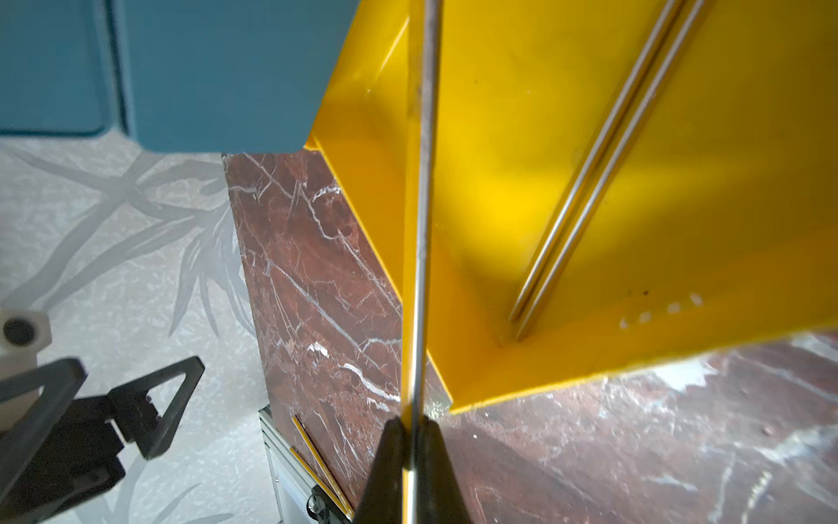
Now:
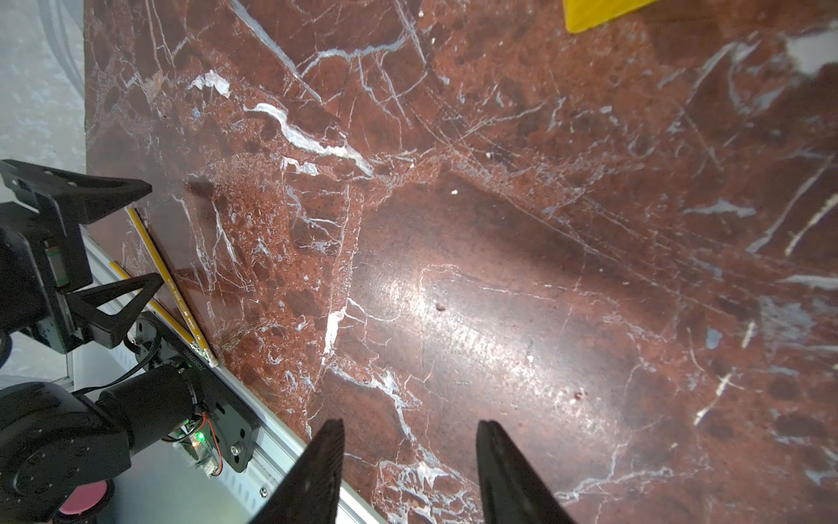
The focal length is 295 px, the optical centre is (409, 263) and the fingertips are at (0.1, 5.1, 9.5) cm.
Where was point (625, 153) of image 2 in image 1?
[576, 427]
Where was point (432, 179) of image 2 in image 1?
[458, 425]
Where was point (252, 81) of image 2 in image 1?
[338, 350]
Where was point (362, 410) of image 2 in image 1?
out of view
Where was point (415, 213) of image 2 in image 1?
[456, 446]
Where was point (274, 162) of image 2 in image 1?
[362, 399]
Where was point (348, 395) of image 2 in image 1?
out of view
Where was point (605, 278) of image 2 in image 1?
[607, 522]
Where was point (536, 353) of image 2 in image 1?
out of view
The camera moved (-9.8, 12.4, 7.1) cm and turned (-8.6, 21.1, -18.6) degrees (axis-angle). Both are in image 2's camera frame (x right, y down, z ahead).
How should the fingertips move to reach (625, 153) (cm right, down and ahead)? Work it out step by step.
Match in image 1: (576, 427)
Lens distortion: small, but non-square pixels can throw off triangulation
Estimated depth ≈ 13.4 cm
Right of the camera ≈ 9.9 cm
Down from the camera ≈ -4.7 cm
Offset = (right, down, depth) − fingertips = (9.9, -4.7, 13.4) − (0.1, 5.1, 9.5) = (9.8, -9.8, 3.9) cm
Would closing now pinch that exact spot? no
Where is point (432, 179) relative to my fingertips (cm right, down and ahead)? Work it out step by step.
Match in image 1: (458, 425)
Lens distortion: small, but non-square pixels can throw off triangulation
Estimated depth ≈ 17.5 cm
Right of the camera ≈ 1.4 cm
Down from the camera ≈ -4.7 cm
Offset = (right, down, depth) − fingertips = (1.4, -4.7, 17.5) − (0.1, 5.1, 9.5) = (1.3, -9.8, 8.0) cm
Would closing now pinch that exact spot? no
